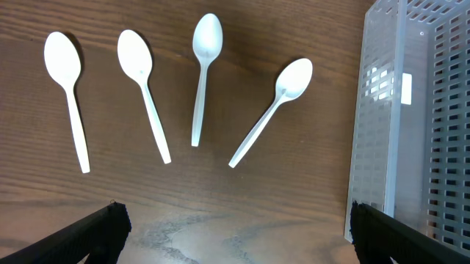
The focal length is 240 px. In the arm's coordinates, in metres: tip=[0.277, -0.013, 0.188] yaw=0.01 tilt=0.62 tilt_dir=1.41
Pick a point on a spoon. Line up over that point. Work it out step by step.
Spoon: pixel (294, 78)
Going straight down, the gripper lands at: (216, 185)
Gap right in the image ≈ 0.097 m
Gap up in the image ≈ 0.137 m
Image right, in the arm's axes = (cos(yaw), sin(yaw)) = (cos(0.01), sin(0.01)) = (1.000, 0.010)
Image up, in the arm's axes = (-sin(yaw), cos(yaw)) = (-0.010, 1.000)
Move = gap right × image right + gap up × image up = 0.097 × (1.000, 0.010) + 0.137 × (-0.010, 1.000) = (0.096, 0.138) m
Target = tip + move = (0.277, -0.013) + (0.096, 0.138) = (0.373, 0.125) m
Distance to move = √(0.096² + 0.138²) = 0.168 m
Lined up before the move (within 0.02 m)? 0.168 ≥ 0.02, so no
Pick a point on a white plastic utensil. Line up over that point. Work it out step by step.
White plastic utensil: pixel (208, 37)
Going straight down, the gripper lands at: (216, 185)
Gap right in the image ≈ -0.015 m
Gap up in the image ≈ 0.183 m
Image right, in the arm's axes = (cos(yaw), sin(yaw)) = (cos(0.01), sin(0.01)) = (1.000, 0.010)
Image up, in the arm's axes = (-sin(yaw), cos(yaw)) = (-0.010, 1.000)
Move = gap right × image right + gap up × image up = -0.015 × (1.000, 0.010) + 0.183 × (-0.010, 1.000) = (-0.017, 0.183) m
Target = tip + move = (0.277, -0.013) + (-0.017, 0.183) = (0.260, 0.170) m
Distance to move = √((-0.017)² + 0.183²) = 0.184 m
Lined up before the move (within 0.02 m)? 0.184 ≥ 0.02, so no
